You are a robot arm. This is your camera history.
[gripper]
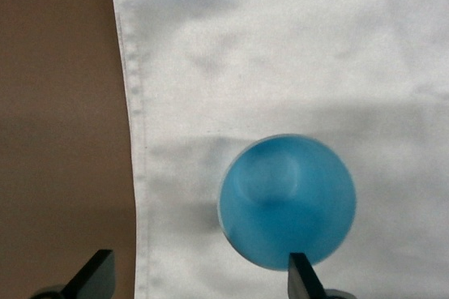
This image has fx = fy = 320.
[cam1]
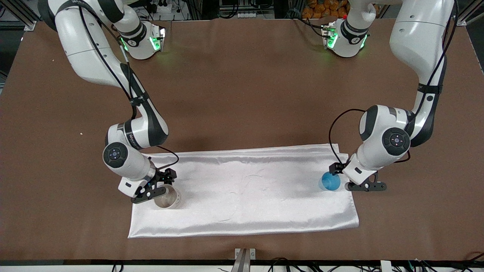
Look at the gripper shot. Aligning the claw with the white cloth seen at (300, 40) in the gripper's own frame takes 71 mm to the right and 138 mm up.
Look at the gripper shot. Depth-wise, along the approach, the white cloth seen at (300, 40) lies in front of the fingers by 88 mm.
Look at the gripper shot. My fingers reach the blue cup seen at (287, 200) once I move 63 mm to the right, 14 mm up and 87 mm forward.
